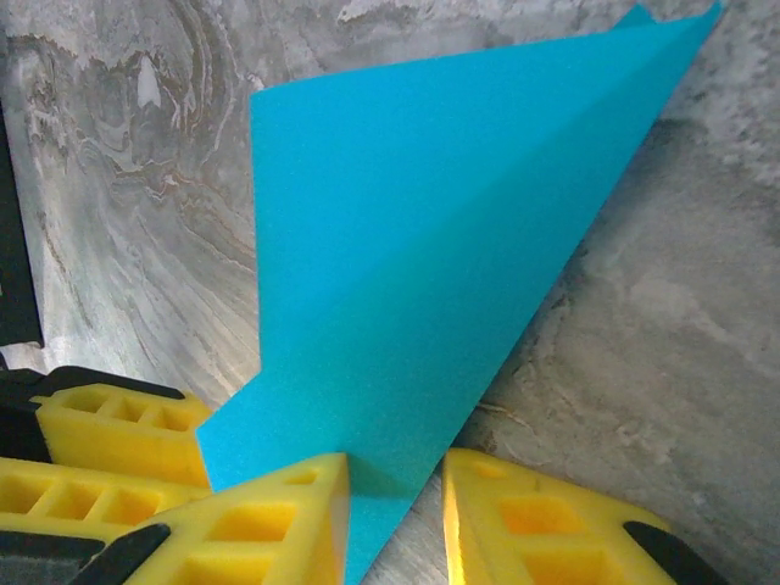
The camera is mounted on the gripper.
In the wrist camera image, pointing straight at the paper at column 427, row 269 requires the gripper to move up.
With respect to the gripper tips, the lateral displacement of the paper at column 427, row 269 is 0.5 centimeters to the right.
The approach-axis offset between the TCP and the paper at column 427, row 269 is 1.0 centimeters.
